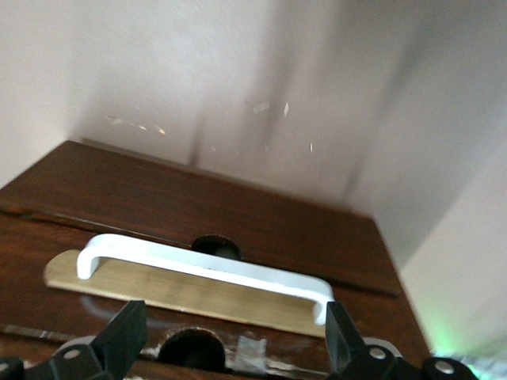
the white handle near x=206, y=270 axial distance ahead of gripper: 23 mm
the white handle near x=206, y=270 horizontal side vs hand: left
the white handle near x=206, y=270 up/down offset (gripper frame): up by 14 mm
